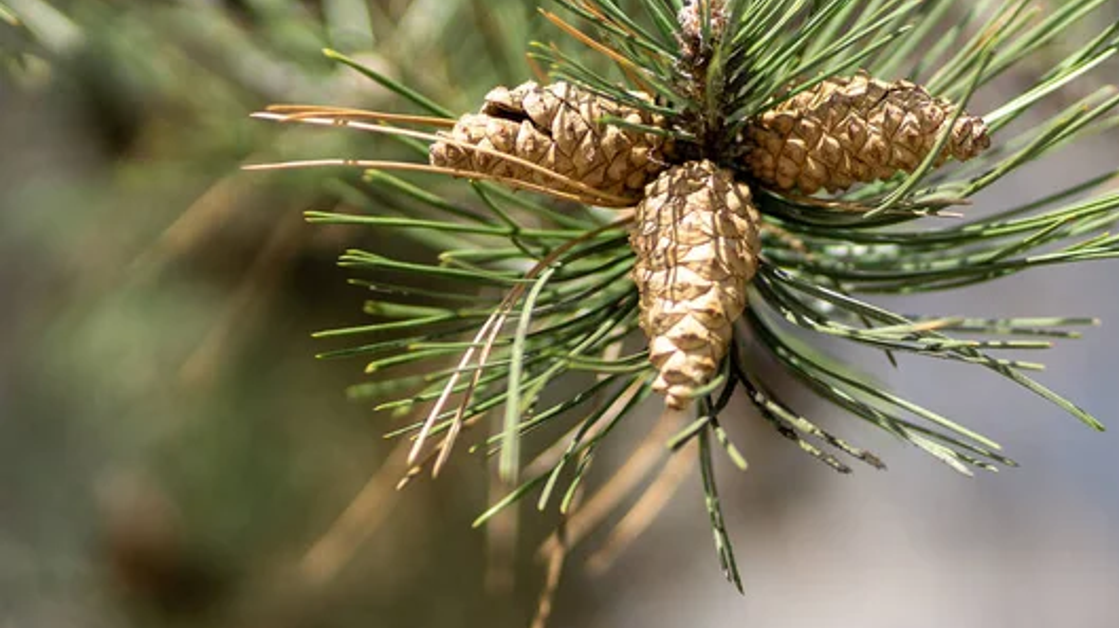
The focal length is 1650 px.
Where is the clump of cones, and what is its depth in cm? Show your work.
Location: (703, 189)
Edges: (436, 163), (986, 146)
Size in pixels = sqrt((986 - 436)**2 + (163 - 146)**2) = 550 px
Physical size ~ 11.8 cm
Depth = focal length * physical size / size in pixels = 1650 * 11.8 / 550 = 35.4 cm
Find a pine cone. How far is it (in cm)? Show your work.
Location: (692, 271)
Edges: (680, 409), (703, 161)
Size in pixels = sqrt((703 - 680)**2 + (409 - 161)**2) = 249 px
Physical size ~ 5.1 cm
Depth = focal length * physical size / size in pixels = 1650 * 5.1 / 249 = 33.8 cm
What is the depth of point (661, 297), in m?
0.34
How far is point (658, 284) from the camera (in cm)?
34.1
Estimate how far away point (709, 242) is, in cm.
34.3
